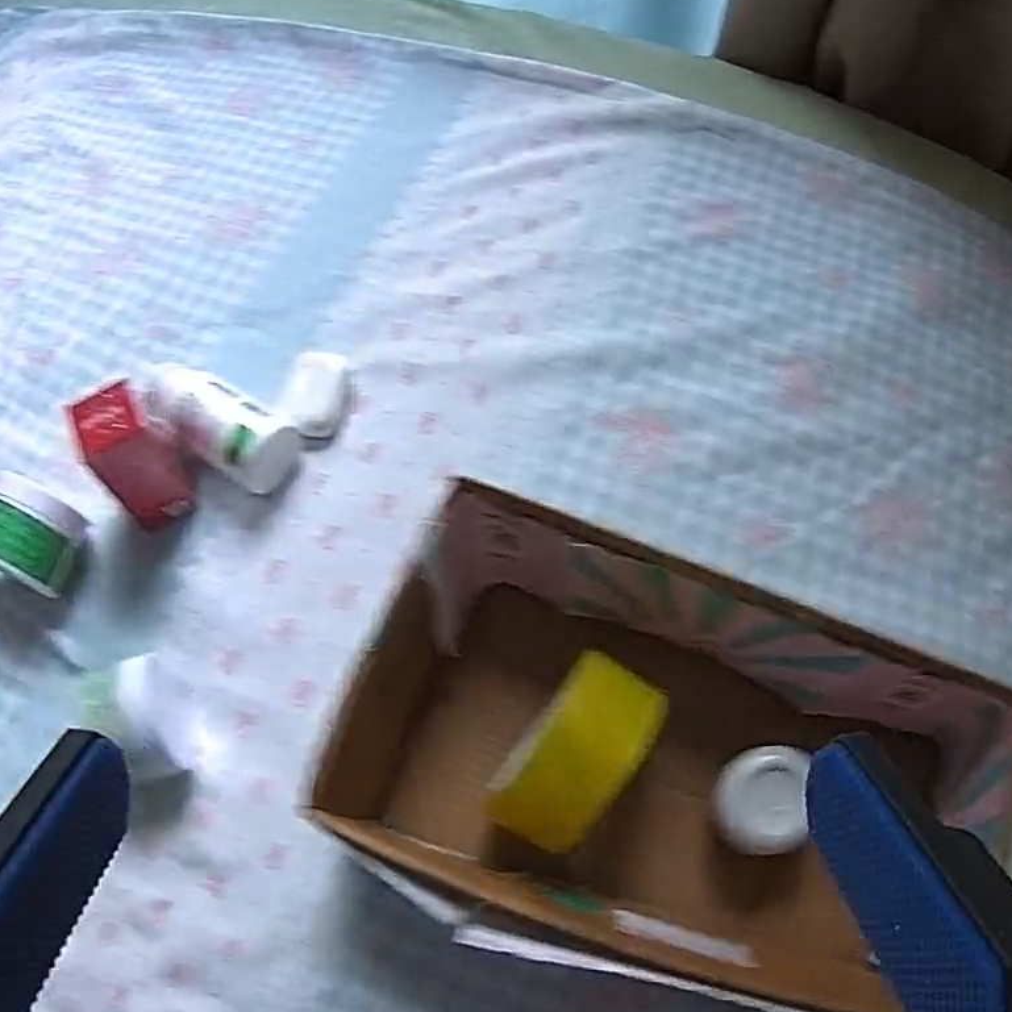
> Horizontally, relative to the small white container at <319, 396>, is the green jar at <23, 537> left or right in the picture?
left
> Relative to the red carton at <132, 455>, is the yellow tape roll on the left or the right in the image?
right
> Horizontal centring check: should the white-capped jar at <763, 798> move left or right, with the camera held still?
left
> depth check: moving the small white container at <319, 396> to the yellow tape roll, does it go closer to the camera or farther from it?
closer
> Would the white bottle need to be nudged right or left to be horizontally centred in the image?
right
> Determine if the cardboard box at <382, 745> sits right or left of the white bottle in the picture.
right
